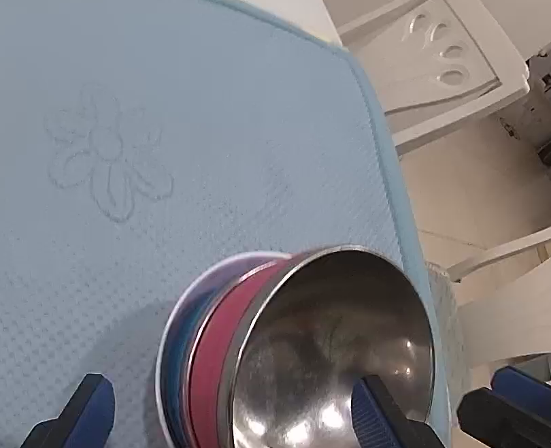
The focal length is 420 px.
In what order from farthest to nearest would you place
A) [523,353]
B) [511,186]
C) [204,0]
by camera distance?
[511,186], [523,353], [204,0]

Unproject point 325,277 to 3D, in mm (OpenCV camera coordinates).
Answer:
(21, 22, 171)

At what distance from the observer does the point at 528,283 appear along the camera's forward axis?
861mm

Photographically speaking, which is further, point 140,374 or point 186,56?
point 186,56

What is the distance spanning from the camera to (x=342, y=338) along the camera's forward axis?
182 millimetres

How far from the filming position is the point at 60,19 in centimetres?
28.7

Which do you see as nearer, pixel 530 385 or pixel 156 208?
pixel 530 385

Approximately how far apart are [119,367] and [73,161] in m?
0.132

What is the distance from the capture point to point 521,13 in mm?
1145

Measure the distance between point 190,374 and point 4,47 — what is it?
27.7cm

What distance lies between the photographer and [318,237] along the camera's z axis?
32.5 centimetres

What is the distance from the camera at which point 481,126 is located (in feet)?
11.095

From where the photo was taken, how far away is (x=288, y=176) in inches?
13.35

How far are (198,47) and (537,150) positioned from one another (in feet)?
17.121

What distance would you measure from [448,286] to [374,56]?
1.898 feet

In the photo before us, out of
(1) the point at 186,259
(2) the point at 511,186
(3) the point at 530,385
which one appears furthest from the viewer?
(2) the point at 511,186

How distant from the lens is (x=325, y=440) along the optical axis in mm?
165

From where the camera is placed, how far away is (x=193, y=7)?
0.387 metres

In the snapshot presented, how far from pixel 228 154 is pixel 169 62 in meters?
0.101

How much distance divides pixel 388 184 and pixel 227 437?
339 millimetres

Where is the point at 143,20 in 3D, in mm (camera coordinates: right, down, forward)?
(-115, -190, 338)

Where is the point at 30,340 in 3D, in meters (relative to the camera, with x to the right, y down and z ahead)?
(-0.124, 0.057, 0.180)

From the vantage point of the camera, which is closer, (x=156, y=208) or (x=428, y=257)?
(x=156, y=208)
